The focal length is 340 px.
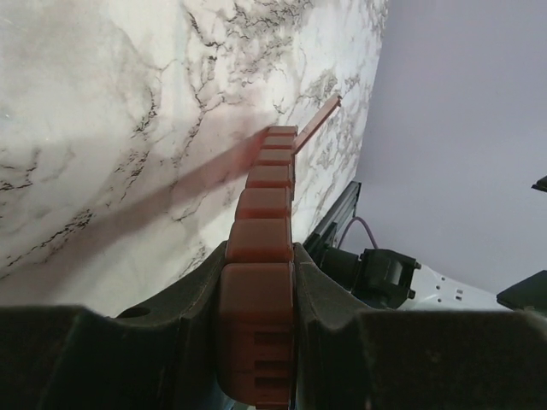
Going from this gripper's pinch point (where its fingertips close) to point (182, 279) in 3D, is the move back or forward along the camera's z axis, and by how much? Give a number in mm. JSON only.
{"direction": "back", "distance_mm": 48}

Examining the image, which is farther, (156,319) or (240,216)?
(240,216)

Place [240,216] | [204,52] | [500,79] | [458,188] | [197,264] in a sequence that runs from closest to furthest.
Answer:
[240,216] < [204,52] < [197,264] < [500,79] < [458,188]

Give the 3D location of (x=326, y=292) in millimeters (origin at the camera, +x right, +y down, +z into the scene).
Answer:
(14, 23, 90)

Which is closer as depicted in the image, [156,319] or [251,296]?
[156,319]

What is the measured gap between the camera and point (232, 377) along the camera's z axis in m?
0.096

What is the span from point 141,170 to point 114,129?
0.076 ft

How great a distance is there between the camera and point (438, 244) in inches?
30.28

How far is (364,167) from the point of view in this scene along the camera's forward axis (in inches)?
30.14

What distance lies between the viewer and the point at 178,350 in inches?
2.46

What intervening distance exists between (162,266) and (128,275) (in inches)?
0.95

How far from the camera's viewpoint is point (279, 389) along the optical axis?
0.098 metres

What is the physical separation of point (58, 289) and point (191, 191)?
0.265 ft

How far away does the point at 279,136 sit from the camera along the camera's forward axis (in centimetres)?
23.6

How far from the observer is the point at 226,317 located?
0.091 meters

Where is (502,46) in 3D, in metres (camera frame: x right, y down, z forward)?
(0.400, -0.287, 0.583)

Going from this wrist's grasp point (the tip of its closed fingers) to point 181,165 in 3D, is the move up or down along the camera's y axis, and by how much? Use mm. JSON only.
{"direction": "up", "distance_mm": 41}

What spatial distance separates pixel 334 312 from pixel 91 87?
107mm

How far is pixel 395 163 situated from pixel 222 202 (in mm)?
604

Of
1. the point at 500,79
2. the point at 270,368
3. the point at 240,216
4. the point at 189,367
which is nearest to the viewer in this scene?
the point at 189,367

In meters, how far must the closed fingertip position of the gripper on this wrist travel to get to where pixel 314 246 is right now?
0.379

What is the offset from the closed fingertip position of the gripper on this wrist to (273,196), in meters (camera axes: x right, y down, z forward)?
(0.005, -0.025, 0.003)

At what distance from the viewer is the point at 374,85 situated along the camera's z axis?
688mm

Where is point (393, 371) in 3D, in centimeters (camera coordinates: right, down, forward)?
(1.1, 1.5, 3.0)

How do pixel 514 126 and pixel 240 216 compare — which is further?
pixel 514 126

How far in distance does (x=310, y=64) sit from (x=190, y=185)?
0.621 feet

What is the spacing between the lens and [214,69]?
17.3cm
